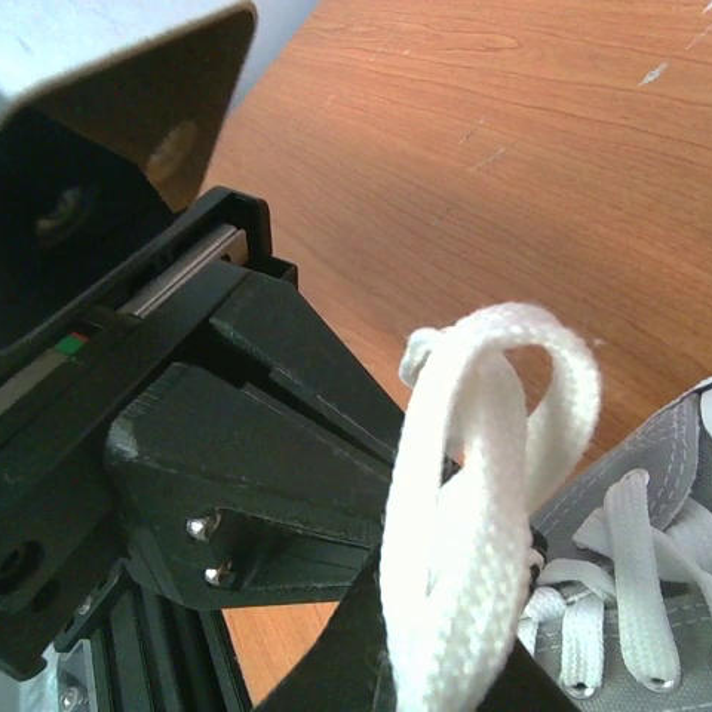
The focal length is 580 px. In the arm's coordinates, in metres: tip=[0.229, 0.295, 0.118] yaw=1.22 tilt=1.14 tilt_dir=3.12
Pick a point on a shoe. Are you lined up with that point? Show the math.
Shoe: at (709, 577)
Where the gripper would land if it went straight down: (551, 608)
Error right in the picture ≈ 0.042 m
Error up in the picture ≈ -0.006 m (as if seen from straight overhead; perspective puts the point's pixel above the landing spot)
Picture right, in the arm's axes = (cos(yaw), sin(yaw)) = (cos(1.22), sin(1.22)) = (0.344, 0.939)
Picture up, in the arm's axes = (-sin(yaw), cos(yaw)) = (-0.939, 0.344)
Move = error right × picture right + error up × picture up = 0.042 × (0.344, 0.939) + (-0.006) × (-0.939, 0.344) = (0.020, 0.037) m
Target = tip + move = (0.229, 0.295) + (0.020, 0.037) = (0.249, 0.332) m
Length of the move = √(0.020² + 0.037²) = 0.042 m
Lined up (within 0.02 m)? 0.042 ≥ 0.02, so no
